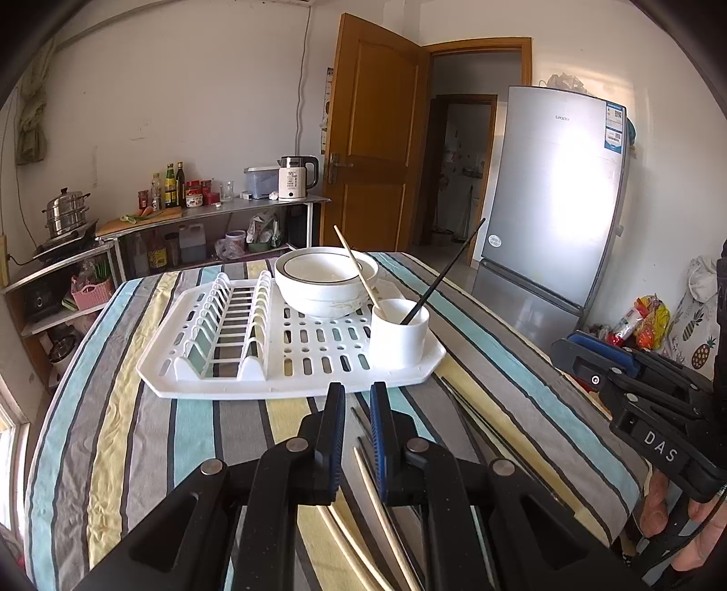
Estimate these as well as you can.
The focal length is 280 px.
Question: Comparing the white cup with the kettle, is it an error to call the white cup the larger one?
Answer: yes

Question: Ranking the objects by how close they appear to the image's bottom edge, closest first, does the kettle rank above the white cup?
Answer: no

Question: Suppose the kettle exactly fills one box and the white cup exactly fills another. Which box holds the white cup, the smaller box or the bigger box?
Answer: the smaller box

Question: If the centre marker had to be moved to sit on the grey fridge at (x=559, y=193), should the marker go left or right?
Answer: right

